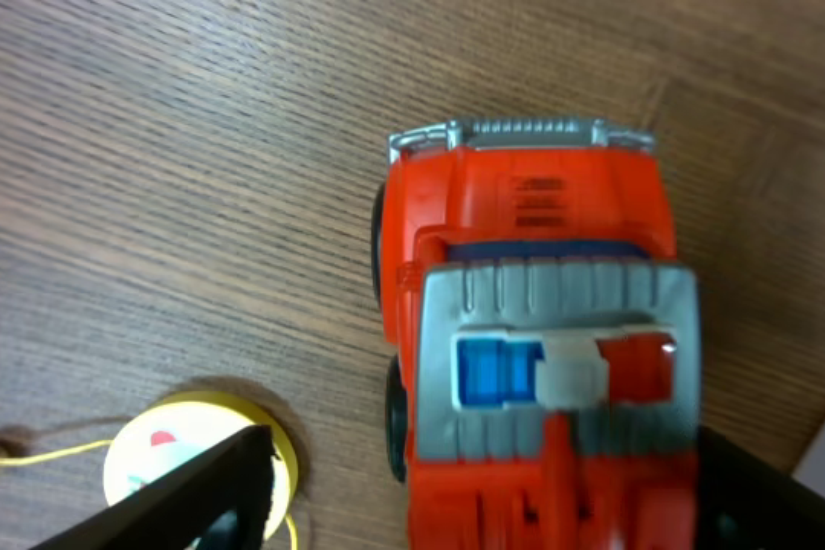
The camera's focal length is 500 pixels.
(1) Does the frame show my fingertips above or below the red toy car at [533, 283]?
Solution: below
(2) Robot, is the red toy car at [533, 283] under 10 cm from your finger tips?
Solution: yes
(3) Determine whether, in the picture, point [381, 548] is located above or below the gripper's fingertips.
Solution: below
